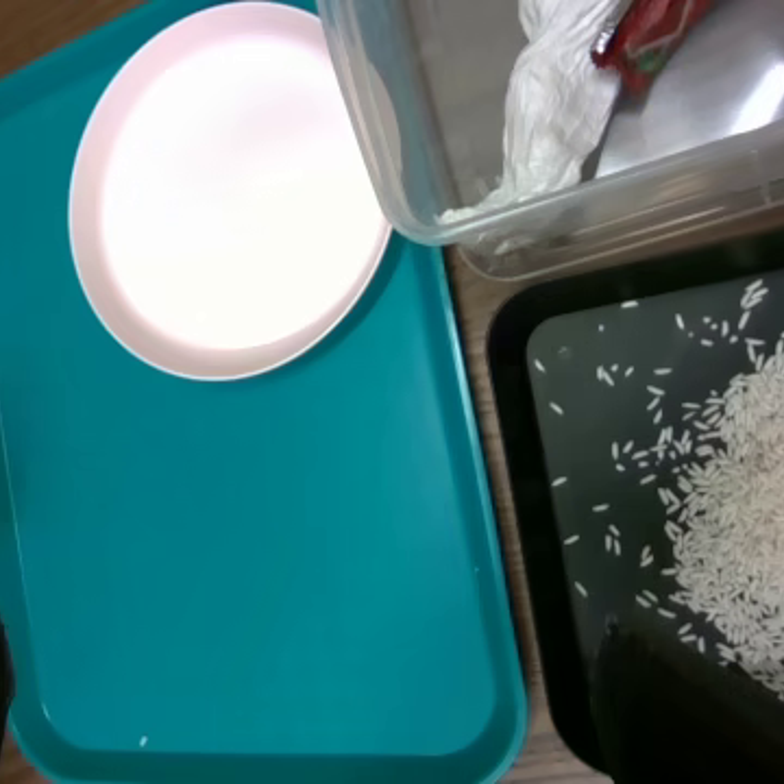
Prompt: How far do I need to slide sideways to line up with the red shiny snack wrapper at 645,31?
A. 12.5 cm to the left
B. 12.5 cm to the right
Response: B

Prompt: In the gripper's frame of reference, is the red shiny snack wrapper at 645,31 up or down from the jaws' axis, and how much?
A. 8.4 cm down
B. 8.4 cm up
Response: B

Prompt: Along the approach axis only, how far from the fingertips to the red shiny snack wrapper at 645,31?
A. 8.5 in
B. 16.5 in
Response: A

